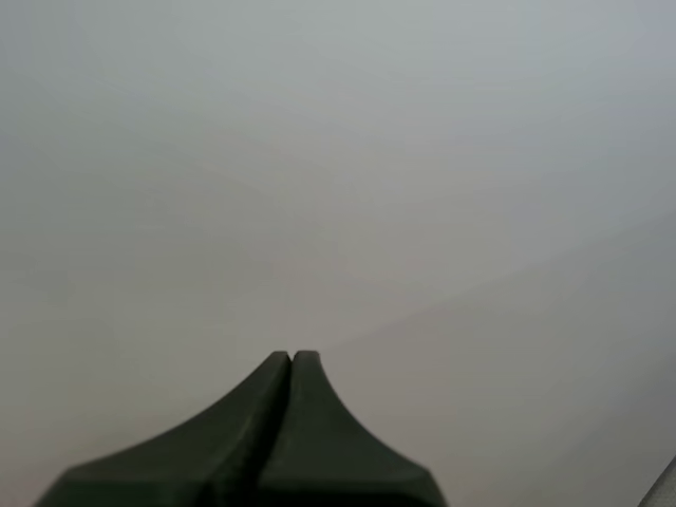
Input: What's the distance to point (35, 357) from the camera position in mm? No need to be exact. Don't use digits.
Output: Three hundred seventy-eight millimetres
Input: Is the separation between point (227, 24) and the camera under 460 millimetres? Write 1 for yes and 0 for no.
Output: 1
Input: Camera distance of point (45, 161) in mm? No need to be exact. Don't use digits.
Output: Three hundred two millimetres
